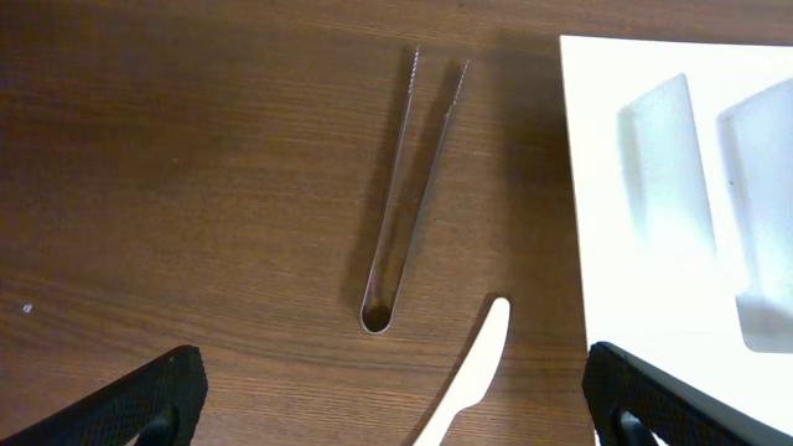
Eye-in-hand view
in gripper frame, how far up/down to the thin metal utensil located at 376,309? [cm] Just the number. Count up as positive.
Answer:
-10.7
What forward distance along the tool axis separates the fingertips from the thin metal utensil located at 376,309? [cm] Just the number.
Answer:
15.9
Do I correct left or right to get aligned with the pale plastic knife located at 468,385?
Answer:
right
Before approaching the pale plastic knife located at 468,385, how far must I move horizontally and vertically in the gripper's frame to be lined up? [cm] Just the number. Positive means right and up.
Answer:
[4.9, -14.6]
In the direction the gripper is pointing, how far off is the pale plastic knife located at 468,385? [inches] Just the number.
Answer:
4.9
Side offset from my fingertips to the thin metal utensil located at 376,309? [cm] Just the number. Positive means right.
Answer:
-1.5
